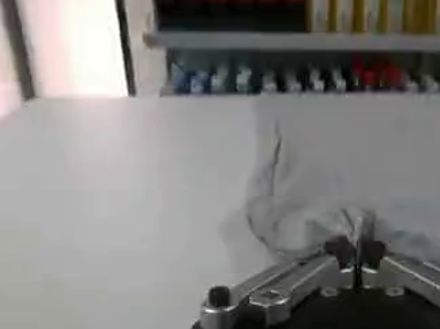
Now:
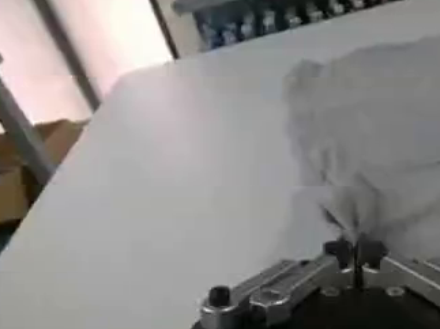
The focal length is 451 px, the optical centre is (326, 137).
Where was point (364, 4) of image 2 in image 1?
[346, 87]
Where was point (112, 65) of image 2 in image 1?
[65, 82]
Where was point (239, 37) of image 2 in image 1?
[206, 88]
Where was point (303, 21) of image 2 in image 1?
[279, 88]
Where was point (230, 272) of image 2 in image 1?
out of view
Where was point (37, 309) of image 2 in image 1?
out of view
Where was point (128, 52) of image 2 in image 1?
[87, 73]
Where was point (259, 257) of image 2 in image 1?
out of view
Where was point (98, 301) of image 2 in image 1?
out of view
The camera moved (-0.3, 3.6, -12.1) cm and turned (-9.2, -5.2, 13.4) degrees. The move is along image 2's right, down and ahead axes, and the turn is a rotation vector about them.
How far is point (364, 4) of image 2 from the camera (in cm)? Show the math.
Match in image 1: (346, 87)
Lens distortion: small
Without the rotation = (346, 87) rotated by (9.2, 5.2, -13.4) degrees = (367, 3)
Parallax in x = 367 - 364 = 3 px, too small to triangulate
Depth ≈ 141.9 cm
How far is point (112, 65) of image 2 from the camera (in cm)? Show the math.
Match in image 1: (65, 82)
Lens distortion: small
Without the rotation = (65, 82) rotated by (9.2, 5.2, -13.4) degrees = (98, 68)
Parallax in x = 98 - 112 = -14 px
Pixels from centre = 98 - 326 = -228 px
Depth = (focal length · move right - pixels from centre · move ahead) / parallax = (451 · (-0.3) - (-228) · (-12.1)) / (-14) = (-135.3 - 2758.8) / (-14) = -2894.1 / (-14) = 206.7 cm
